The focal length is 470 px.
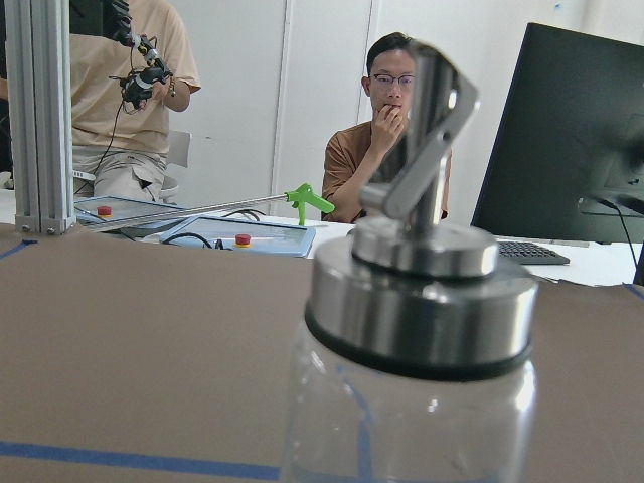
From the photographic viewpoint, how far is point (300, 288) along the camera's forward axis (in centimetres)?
53.6

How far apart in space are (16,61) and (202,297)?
0.369 m

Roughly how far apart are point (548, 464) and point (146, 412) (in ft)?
0.844

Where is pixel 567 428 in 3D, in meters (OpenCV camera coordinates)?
(0.173, 0.134, 0.329)

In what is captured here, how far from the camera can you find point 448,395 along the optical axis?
9.1 cm

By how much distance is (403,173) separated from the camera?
0.319 feet

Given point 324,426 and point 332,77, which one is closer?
point 324,426

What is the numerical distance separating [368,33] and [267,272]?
2.099 metres

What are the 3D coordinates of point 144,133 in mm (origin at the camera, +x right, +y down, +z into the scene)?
(-635, -379, 1653)

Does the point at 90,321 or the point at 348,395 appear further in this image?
the point at 90,321

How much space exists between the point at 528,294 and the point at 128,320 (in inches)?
15.41

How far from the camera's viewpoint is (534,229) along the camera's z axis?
77.0 cm

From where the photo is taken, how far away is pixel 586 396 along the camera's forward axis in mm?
372

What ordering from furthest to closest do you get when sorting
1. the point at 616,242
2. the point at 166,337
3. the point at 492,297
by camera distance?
the point at 616,242
the point at 166,337
the point at 492,297

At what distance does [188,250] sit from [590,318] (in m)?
0.503

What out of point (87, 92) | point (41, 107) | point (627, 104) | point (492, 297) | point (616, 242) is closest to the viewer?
point (492, 297)

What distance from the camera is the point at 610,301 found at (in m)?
0.603

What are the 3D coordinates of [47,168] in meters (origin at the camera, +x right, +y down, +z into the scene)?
(-0.346, -0.090, 0.584)

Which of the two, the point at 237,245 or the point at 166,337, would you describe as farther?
the point at 237,245

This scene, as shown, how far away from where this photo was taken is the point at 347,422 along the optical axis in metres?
0.096

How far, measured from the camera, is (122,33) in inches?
46.25

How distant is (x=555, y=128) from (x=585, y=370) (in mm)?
427

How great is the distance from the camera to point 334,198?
1.549 metres
